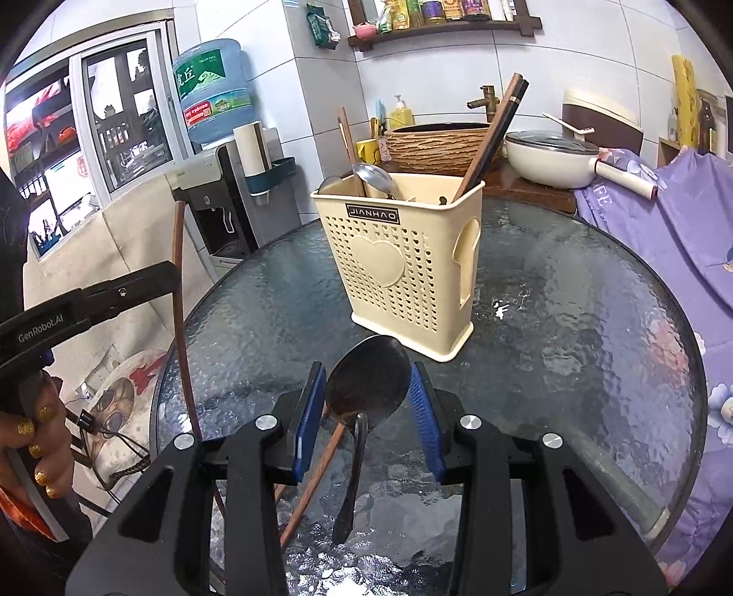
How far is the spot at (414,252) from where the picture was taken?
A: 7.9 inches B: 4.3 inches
A
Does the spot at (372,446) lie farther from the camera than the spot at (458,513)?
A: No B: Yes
B
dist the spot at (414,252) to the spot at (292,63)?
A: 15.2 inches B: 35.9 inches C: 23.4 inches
B
